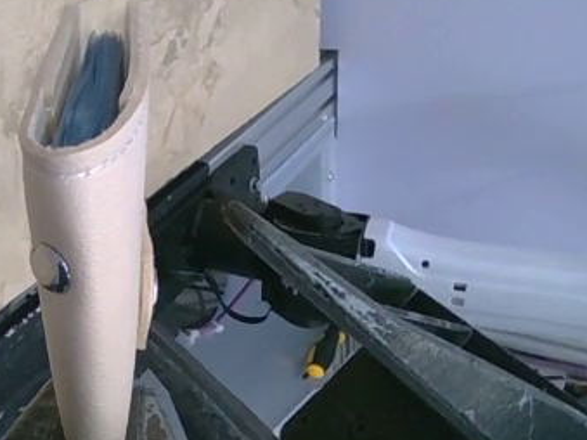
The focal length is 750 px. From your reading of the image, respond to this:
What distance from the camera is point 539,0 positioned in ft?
2.38

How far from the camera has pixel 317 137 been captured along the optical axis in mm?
832

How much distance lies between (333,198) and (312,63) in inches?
6.94

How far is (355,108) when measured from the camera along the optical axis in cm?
85.0

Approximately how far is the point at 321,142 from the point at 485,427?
677 mm

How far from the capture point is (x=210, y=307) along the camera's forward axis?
0.65 meters

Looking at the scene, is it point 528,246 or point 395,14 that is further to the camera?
point 528,246

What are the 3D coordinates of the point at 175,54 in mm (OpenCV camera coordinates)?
(-89, -123, 558)

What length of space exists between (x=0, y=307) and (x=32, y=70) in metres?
0.14

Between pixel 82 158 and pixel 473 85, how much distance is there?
74.3 centimetres

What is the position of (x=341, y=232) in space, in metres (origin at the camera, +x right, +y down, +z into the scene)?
(0.030, 0.010, 0.531)

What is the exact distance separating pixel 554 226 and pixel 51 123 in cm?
78.9

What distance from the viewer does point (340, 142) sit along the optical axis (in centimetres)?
87.8

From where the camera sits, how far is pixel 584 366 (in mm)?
518

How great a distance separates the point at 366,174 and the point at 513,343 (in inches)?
15.27

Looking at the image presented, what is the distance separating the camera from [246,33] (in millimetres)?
653

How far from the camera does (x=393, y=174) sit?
2.849ft

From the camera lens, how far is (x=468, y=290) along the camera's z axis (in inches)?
20.52

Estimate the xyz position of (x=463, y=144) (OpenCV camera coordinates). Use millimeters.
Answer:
(168, -76, 820)
